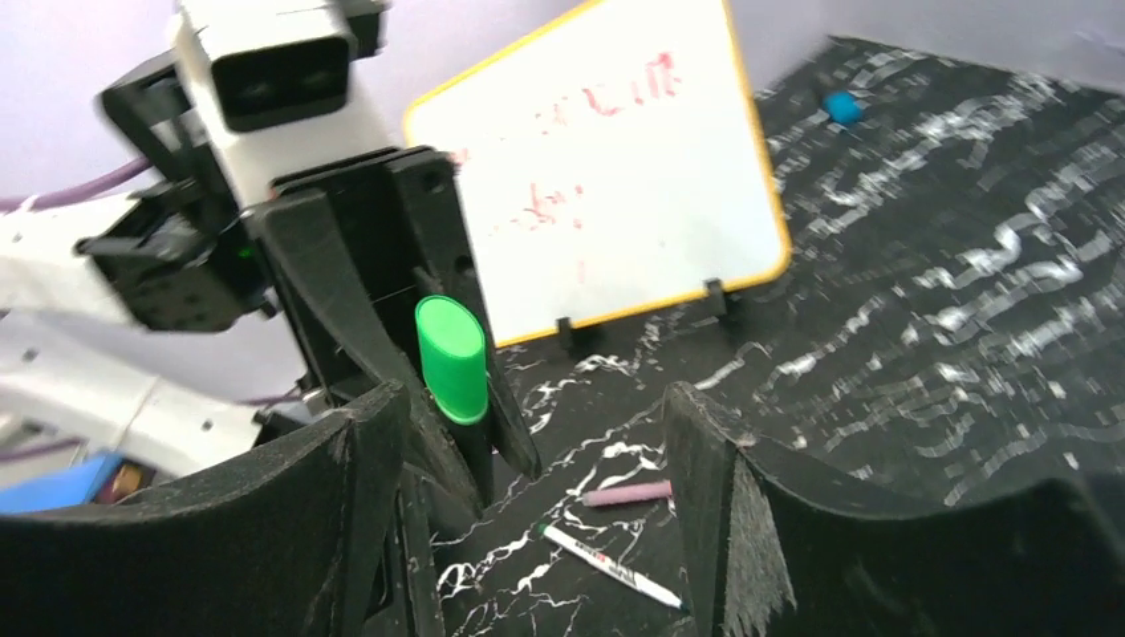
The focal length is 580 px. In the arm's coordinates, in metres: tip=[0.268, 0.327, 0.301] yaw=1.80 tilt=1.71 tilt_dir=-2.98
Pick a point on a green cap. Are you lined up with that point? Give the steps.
Green cap: at (451, 332)
Going straight down, the gripper lands: below the image
Gap right in the image ≈ -0.021 m
Gap up in the image ≈ 0.021 m
Image right, in the arm's axes = (cos(yaw), sin(yaw)) = (cos(1.80), sin(1.80)) = (-0.227, 0.974)
Image up, in the arm's axes = (-sin(yaw), cos(yaw)) = (-0.974, -0.227)
Move = gap right × image right + gap up × image up = -0.021 × (-0.227, 0.974) + 0.021 × (-0.974, -0.227) = (-0.016, -0.025) m
Goal = tip + move = (0.268, 0.327) + (-0.016, -0.025) = (0.252, 0.302) m
Length of the move = √((-0.016)² + (-0.025)²) = 0.030 m
Lined up (within 0.02 m)? 0.030 ≥ 0.02, so no
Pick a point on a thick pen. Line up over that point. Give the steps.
Thick pen: at (630, 577)
Going straight down, the gripper lands: below the image
Gap right in the image ≈ -0.077 m
Gap up in the image ≈ 0.082 m
Image right, in the arm's axes = (cos(yaw), sin(yaw)) = (cos(1.80), sin(1.80)) = (-0.227, 0.974)
Image up, in the arm's axes = (-sin(yaw), cos(yaw)) = (-0.974, -0.227)
Move = gap right × image right + gap up × image up = -0.077 × (-0.227, 0.974) + 0.082 × (-0.974, -0.227) = (-0.062, -0.094) m
Goal = tip + move = (0.268, 0.327) + (-0.062, -0.094) = (0.206, 0.233) m
Length of the move = √((-0.062)² + (-0.094)²) = 0.113 m
Lined up to begin with (within 0.02 m)? 0.113 ≥ 0.02, so no
